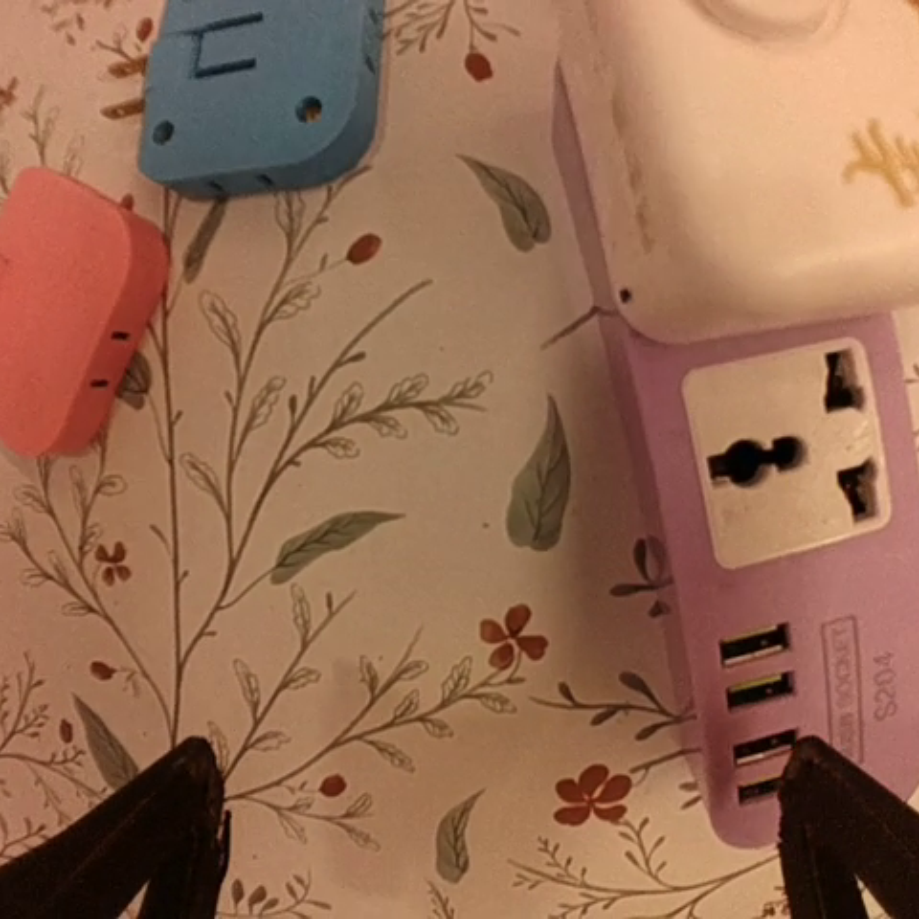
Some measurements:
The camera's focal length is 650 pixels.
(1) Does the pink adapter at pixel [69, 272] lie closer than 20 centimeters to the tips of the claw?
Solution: yes
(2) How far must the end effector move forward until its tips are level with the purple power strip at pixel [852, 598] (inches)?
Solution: 0.8 inches
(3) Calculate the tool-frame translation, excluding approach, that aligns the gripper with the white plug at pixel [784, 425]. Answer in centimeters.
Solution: right: 4.6 centimeters and up: 4.8 centimeters
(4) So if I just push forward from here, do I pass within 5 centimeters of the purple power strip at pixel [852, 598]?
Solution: no
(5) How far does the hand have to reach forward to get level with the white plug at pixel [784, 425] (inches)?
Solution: 1.2 inches
